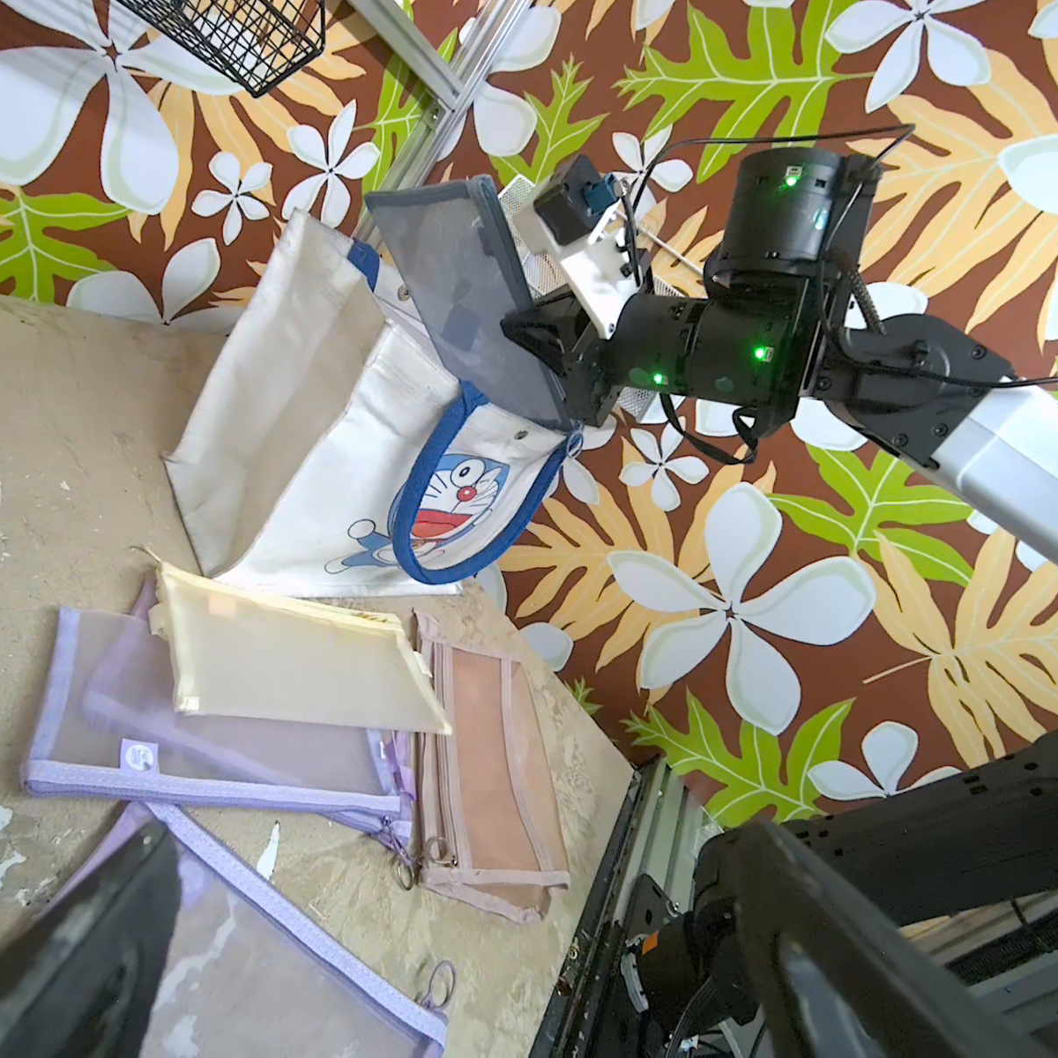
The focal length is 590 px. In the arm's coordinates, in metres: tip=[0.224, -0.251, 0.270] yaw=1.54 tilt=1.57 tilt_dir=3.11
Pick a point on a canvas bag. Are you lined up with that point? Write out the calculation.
Canvas bag: pixel (296, 439)
Spot straight below the gripper: below the picture
Gap right in the picture: about -0.061 m
Gap up in the picture: about 0.349 m
Picture right, in the arm's axes = (cos(yaw), sin(yaw)) = (cos(1.54), sin(1.54)) = (0.031, 1.000)
Picture up, in the arm's axes = (-sin(yaw), cos(yaw)) = (-1.000, 0.031)
Move = gap right * picture right + gap up * picture up = -0.061 * (0.031, 1.000) + 0.349 * (-1.000, 0.031) = (-0.351, -0.050) m
New position = tip + move = (0.224, -0.251) + (-0.351, -0.050) = (-0.127, -0.301) m
Distance to move = sqrt((-0.351)^2 + (-0.050)^2) = 0.355 m
Lined up (within 0.02 m)? 0.355 >= 0.02, so no
